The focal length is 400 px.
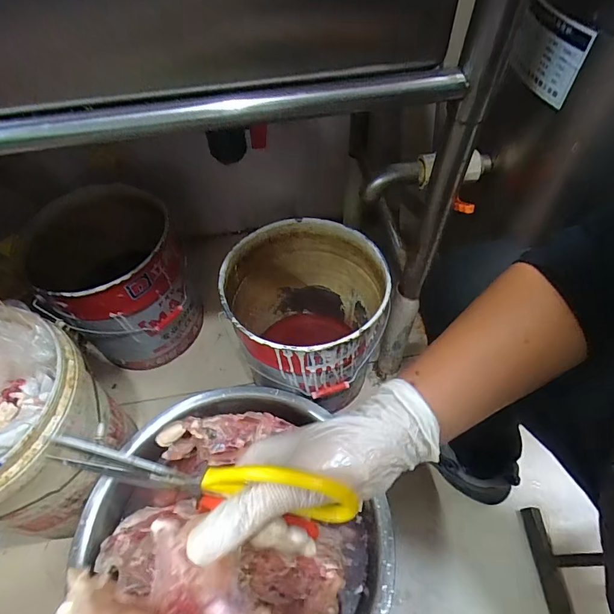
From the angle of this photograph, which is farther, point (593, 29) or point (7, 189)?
point (7, 189)

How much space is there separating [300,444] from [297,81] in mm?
342

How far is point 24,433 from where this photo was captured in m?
0.530

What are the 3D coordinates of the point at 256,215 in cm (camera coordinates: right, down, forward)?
(-14.6, -26.6, 117.3)

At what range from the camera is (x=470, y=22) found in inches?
14.36

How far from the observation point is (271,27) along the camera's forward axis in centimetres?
60.8

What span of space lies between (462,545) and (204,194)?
1004mm

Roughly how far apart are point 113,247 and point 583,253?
95.4 cm

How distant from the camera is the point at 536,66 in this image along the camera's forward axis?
43.5 cm

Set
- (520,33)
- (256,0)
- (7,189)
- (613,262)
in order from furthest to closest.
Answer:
(7,189) > (256,0) > (520,33) > (613,262)

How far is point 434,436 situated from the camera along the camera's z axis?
0.917ft

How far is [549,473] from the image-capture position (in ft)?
2.535

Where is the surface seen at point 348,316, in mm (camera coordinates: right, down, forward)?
(96, 23, 937)

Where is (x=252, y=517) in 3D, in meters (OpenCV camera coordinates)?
(-0.031, 0.120, 0.228)

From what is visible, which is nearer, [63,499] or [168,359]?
[63,499]

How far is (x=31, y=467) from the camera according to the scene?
1.780 feet

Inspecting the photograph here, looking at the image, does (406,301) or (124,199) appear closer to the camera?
(406,301)

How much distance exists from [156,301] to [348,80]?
23.70 inches

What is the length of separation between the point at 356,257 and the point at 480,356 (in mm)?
484

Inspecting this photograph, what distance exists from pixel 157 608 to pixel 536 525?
72.6 centimetres

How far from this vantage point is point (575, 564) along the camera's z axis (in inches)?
26.30

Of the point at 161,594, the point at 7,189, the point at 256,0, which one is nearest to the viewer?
the point at 161,594

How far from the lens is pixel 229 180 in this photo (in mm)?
1057
